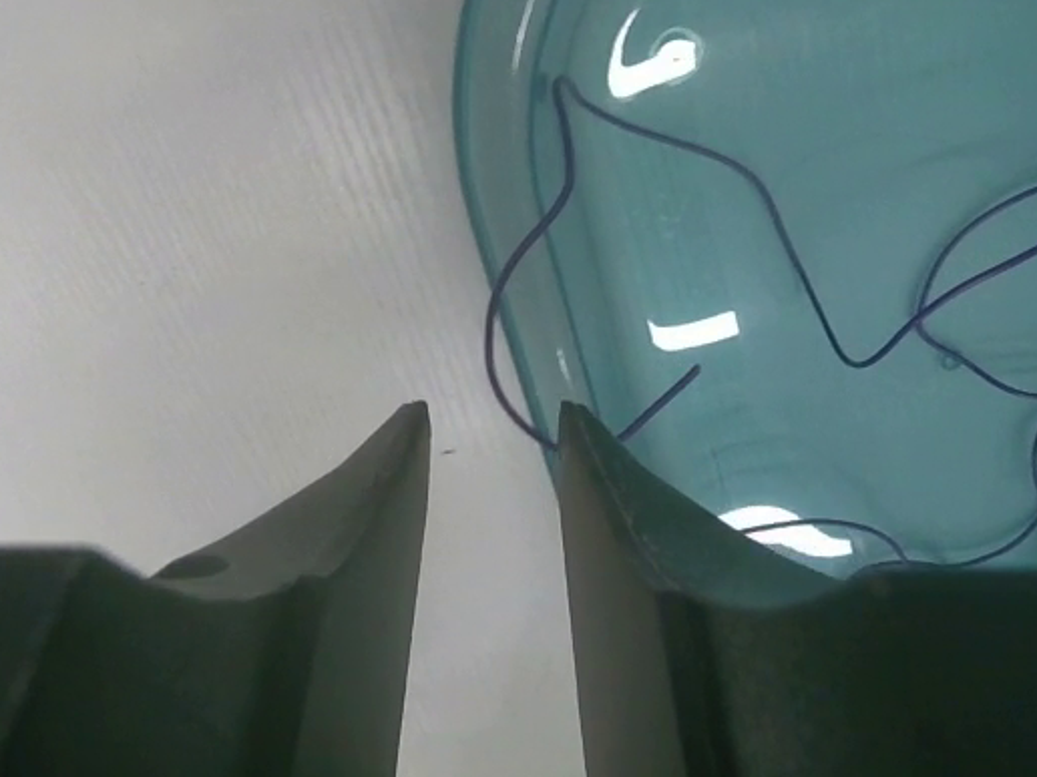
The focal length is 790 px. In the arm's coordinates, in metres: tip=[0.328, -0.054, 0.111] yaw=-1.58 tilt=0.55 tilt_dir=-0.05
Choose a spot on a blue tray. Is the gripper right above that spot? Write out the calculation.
Blue tray: at (883, 25)
Spot straight below the gripper: (484, 292)
Error right in the picture ≈ 0.111 m
Error up in the picture ≈ 0.077 m
Picture right, in the arm's axes = (cos(yaw), sin(yaw)) = (cos(-1.58), sin(-1.58)) = (-0.009, -1.000)
Picture up, in the arm's axes = (-sin(yaw), cos(yaw)) = (1.000, -0.009)
Move = error right × picture right + error up × picture up = 0.111 × (-0.009, -1.000) + 0.077 × (1.000, -0.009) = (0.076, -0.112) m
Goal = tip + move = (0.328, -0.054) + (0.076, -0.112) = (0.404, -0.166) m
Length of the move = √(0.076² + (-0.112)²) = 0.135 m
Lined up (within 0.02 m)? 0.135 ≥ 0.02, so no
